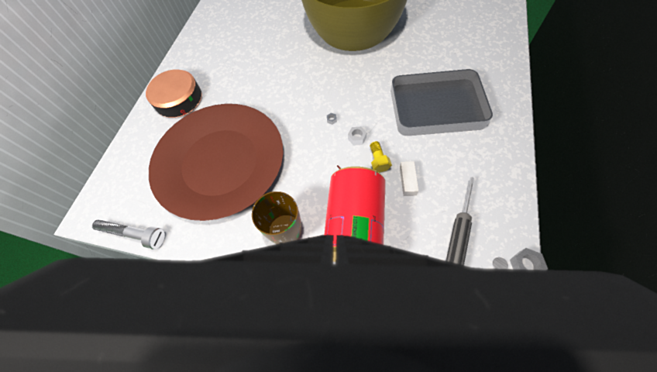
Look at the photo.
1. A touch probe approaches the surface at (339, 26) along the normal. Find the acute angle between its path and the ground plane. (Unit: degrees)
8
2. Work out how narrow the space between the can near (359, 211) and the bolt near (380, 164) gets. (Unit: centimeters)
3
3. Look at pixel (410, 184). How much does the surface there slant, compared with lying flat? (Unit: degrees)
0
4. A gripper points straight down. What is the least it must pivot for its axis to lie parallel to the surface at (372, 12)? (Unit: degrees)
2
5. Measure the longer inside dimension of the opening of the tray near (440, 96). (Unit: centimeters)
14
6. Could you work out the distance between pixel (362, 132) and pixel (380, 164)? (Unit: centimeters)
7
